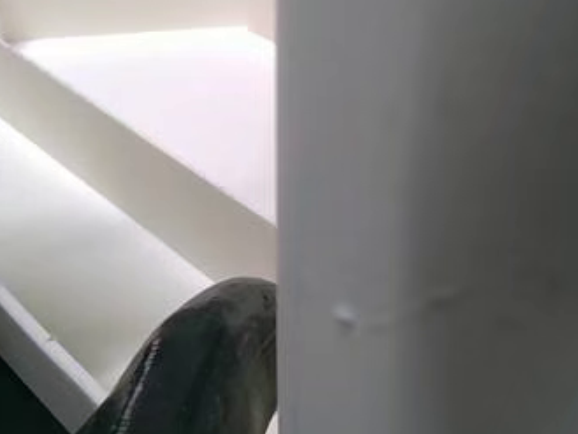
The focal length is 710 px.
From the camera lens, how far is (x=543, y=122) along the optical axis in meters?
0.04

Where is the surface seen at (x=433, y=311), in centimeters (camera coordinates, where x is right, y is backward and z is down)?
(1.1, -5.2, 0.7)

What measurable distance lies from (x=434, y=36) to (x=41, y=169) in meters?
0.22

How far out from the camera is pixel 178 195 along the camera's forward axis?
195mm

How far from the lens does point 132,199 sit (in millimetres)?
215

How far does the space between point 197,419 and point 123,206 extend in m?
0.16

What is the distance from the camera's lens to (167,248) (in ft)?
0.68

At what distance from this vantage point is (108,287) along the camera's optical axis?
0.642 feet

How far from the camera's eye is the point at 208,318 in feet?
0.25

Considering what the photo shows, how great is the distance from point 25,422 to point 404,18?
5.82 inches

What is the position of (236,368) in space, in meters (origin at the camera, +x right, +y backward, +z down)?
(-0.005, -0.070, 0.015)

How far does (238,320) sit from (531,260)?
0.04 metres

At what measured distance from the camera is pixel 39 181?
0.777 ft

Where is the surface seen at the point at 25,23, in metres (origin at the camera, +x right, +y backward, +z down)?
(-0.112, -0.317, -0.083)

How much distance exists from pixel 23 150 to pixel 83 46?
0.08 meters

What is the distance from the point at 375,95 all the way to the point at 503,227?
1.3 cm

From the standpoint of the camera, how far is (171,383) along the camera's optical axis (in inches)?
2.64

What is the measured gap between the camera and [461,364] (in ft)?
0.17
